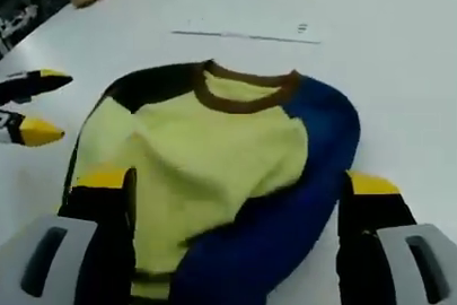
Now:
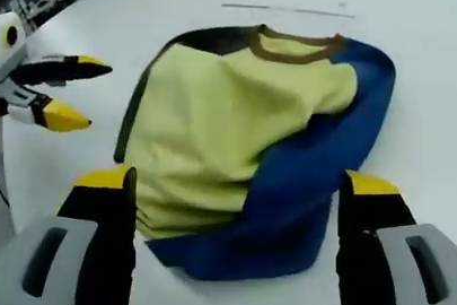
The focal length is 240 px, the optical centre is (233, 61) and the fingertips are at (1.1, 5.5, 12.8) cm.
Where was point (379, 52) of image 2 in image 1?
[338, 94]
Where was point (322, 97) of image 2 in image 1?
[268, 167]
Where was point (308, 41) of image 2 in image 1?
[260, 80]
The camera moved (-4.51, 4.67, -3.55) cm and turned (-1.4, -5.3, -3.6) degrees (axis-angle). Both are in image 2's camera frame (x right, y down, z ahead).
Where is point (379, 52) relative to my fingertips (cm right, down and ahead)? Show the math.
In image 1: (338, 94)
Lens distortion: too large to triangulate
Depth by eye ~ 22.6 cm
Right of the camera ~ 15.9 cm
Down from the camera ~ -0.9 cm
Offset = (right, down, depth) - fingertips = (15.9, -0.9, 22.6) - (1.1, 5.5, 12.8) = (14.8, -6.4, 9.8) cm
Would closing now pinch that exact spot? no
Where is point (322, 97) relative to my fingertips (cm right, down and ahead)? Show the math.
In image 1: (268, 167)
Lens distortion: too large to triangulate
Depth by eye ~ 18.0 cm
Right of the camera ~ 7.1 cm
Down from the camera ~ 2.9 cm
Offset = (right, down, depth) - fingertips = (7.1, 2.9, 18.0) - (1.1, 5.5, 12.8) = (6.0, -2.6, 5.2) cm
Would closing now pinch that exact spot? no
